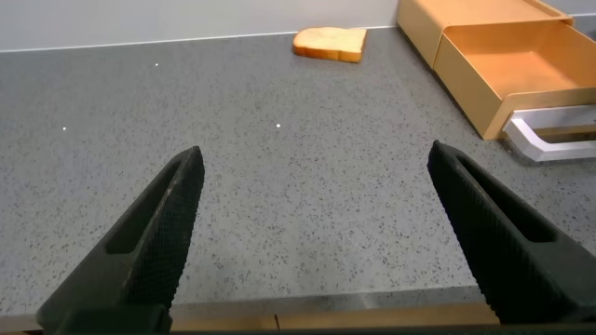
Euclidean point (378, 60)–the drawer at (522, 70) (centimetres):
22.7
point-to-point distance point (36, 35)–point (437, 111) (centimetres):
77.6
range to the drawer at (522, 70) (centimetres):
48.0
measured distance point (97, 135) to point (518, 118) (centimetres):
54.6
